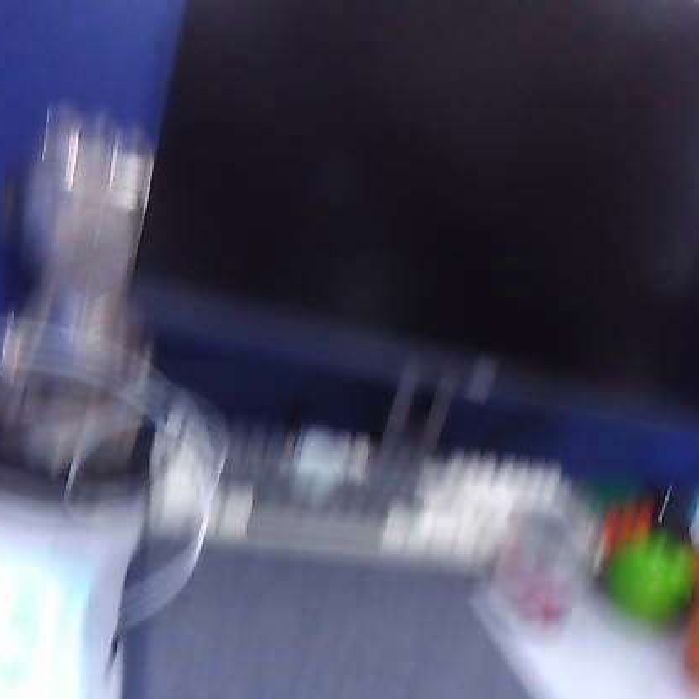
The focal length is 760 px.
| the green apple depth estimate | 708 mm. |
